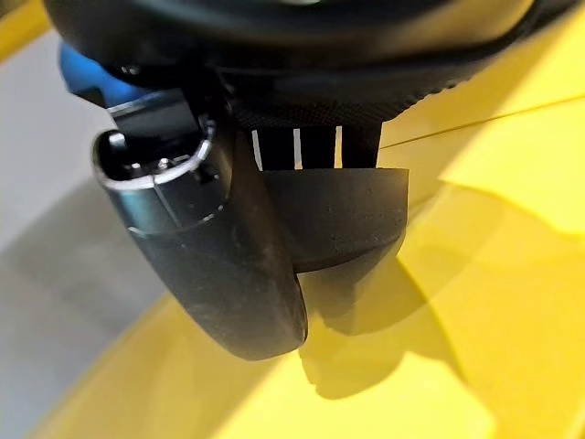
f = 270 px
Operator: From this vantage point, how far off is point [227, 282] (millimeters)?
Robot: The depth is 63 mm.
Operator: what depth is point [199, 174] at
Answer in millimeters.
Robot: It's roughly 51 mm from the lens.
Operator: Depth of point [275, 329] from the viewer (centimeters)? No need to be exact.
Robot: Point [275, 329] sits about 7 cm away.
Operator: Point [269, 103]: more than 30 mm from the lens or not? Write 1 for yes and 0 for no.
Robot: 1
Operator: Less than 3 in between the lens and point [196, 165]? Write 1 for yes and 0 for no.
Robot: 1
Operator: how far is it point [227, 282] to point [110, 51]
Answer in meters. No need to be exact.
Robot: roughly 0.05 m
